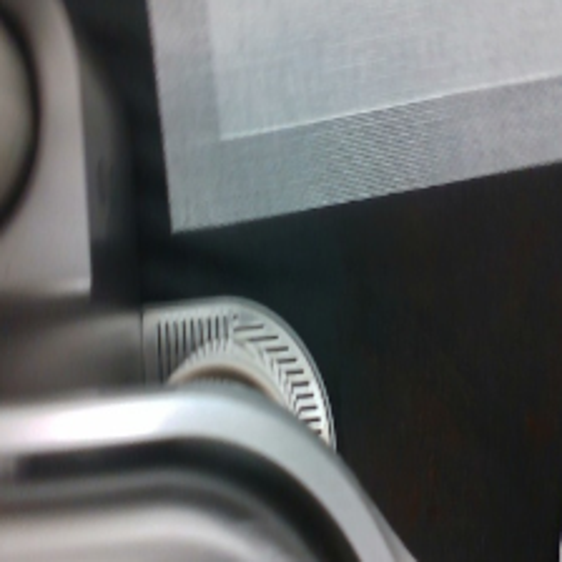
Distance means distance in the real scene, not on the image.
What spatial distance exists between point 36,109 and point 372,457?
27.2cm

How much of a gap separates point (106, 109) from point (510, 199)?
0.932 ft

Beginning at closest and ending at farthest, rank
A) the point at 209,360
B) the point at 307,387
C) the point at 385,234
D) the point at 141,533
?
1. the point at 141,533
2. the point at 209,360
3. the point at 307,387
4. the point at 385,234

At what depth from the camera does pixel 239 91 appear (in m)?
0.449

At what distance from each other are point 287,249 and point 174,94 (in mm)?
111

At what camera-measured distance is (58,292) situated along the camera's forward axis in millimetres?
307

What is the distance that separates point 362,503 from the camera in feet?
0.506

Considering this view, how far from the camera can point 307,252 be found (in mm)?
448

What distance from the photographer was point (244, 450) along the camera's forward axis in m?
0.153

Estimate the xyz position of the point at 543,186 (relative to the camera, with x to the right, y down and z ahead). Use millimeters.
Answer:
(185, -46, 454)

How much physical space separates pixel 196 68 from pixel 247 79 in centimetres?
3.6

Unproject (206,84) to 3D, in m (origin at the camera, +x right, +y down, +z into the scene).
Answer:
(-0.060, -0.096, 0.448)

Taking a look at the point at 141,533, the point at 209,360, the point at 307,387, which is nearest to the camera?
the point at 141,533

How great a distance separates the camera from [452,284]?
0.451 metres

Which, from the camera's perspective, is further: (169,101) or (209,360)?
(169,101)

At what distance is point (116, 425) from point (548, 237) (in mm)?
381

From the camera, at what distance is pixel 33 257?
0.307 m

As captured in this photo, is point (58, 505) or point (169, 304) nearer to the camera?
point (58, 505)

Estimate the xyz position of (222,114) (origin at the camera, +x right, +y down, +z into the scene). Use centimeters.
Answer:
(-4.9, -8.1, 44.8)

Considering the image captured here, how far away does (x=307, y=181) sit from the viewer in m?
0.449

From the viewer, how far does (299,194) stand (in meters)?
0.448

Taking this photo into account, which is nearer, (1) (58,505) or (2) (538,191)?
(1) (58,505)

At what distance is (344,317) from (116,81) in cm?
19.9
